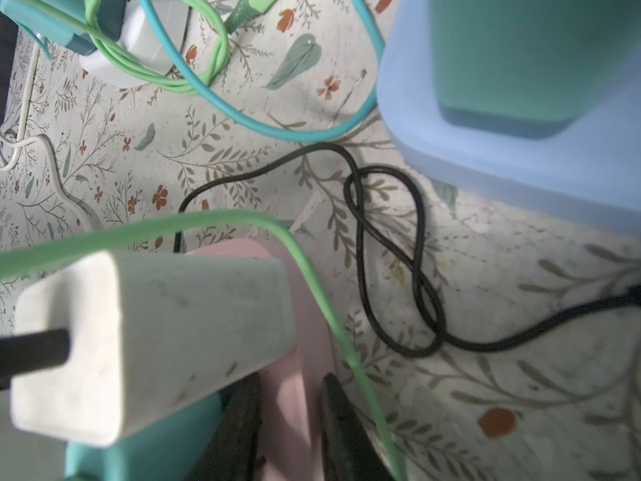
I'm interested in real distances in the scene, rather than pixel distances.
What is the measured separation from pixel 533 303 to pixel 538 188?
0.040 m

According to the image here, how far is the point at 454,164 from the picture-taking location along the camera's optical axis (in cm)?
7.6

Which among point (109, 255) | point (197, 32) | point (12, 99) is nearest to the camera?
point (109, 255)

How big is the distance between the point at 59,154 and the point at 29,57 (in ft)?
0.699

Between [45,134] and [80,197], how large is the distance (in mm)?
139

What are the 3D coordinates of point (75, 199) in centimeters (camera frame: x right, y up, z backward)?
(-24.0, 3.8, -23.8)

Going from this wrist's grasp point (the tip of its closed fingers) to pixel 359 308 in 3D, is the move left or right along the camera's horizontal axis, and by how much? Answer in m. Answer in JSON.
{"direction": "right", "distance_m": 0.027}

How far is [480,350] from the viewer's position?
9.4cm

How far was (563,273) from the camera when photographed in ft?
0.289

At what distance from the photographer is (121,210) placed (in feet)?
0.655

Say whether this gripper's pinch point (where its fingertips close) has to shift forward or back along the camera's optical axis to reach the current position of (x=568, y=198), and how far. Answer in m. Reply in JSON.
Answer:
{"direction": "back", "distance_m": 0.028}

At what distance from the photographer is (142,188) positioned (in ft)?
0.616

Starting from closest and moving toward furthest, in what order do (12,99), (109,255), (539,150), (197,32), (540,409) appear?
1. (109,255)
2. (539,150)
3. (540,409)
4. (197,32)
5. (12,99)

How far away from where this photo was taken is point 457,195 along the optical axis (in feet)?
0.331

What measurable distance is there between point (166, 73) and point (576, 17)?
0.221 meters

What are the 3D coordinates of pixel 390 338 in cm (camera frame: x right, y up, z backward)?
(2.5, -3.4, -10.5)

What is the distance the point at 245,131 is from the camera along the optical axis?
14.7 centimetres

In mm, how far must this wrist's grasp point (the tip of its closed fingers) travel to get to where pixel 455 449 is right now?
58

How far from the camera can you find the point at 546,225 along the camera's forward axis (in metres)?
0.090

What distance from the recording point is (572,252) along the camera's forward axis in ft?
0.287

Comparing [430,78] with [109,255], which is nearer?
[109,255]

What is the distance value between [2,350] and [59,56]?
0.414 m

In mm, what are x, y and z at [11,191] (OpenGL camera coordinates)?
(-430, 64, -329)

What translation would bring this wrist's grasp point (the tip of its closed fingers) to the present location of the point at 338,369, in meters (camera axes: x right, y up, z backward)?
(0.018, -0.002, -0.020)

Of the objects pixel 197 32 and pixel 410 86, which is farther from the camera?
pixel 197 32

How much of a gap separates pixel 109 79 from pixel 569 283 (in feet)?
0.952

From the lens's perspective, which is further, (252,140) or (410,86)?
(252,140)
